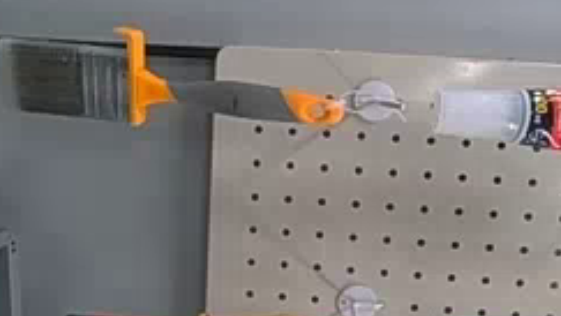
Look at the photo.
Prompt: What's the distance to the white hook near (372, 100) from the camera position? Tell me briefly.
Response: Estimated at 15.8 inches.

